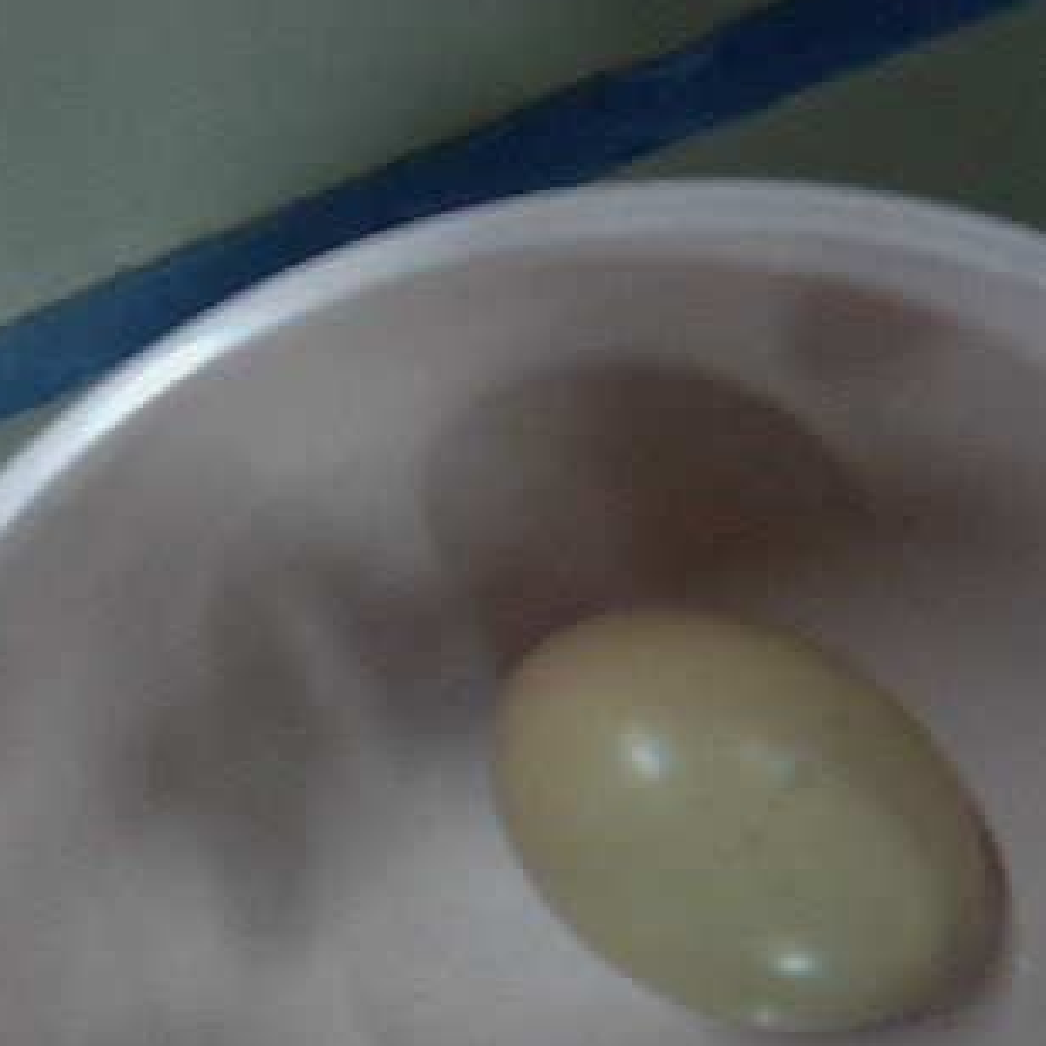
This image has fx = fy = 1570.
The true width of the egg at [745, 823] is 5.5 centimeters.
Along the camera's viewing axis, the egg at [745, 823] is 16.1 centimeters out.
